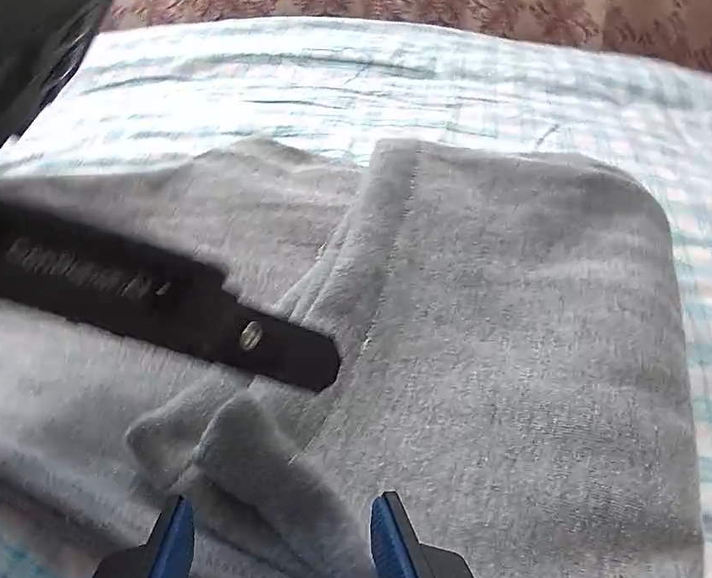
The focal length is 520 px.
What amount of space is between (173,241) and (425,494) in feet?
0.67

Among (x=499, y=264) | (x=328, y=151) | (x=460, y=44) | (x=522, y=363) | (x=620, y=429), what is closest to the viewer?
(x=620, y=429)

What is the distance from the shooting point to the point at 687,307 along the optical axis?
0.827 ft

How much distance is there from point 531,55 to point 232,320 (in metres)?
0.56

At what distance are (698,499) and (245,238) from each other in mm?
247

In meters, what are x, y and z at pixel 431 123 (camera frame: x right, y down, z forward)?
(0.064, -0.136, 0.412)

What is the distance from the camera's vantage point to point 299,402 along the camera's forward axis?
17.7 centimetres

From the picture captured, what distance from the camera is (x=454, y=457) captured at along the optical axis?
16.2 cm

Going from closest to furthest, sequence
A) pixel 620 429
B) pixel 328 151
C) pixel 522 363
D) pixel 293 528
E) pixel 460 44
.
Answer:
pixel 293 528
pixel 620 429
pixel 522 363
pixel 328 151
pixel 460 44

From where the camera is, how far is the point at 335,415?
7.04 inches

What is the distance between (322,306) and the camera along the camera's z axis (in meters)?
0.20

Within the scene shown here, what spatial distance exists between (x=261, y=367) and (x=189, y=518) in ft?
0.14

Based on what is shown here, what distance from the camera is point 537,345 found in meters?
0.18

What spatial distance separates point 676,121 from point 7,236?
1.861 ft

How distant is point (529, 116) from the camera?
0.43 meters

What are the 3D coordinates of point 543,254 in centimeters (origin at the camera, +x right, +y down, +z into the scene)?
(8.1, -1.7, 21.7)

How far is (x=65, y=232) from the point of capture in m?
0.08

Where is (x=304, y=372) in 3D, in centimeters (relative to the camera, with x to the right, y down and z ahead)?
(-1.4, 2.3, 14.0)

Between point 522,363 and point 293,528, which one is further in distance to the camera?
point 522,363

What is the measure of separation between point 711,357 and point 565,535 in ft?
0.52

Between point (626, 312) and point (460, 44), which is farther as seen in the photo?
point (460, 44)

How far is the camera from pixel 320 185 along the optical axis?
0.31 meters

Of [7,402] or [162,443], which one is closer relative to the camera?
[162,443]
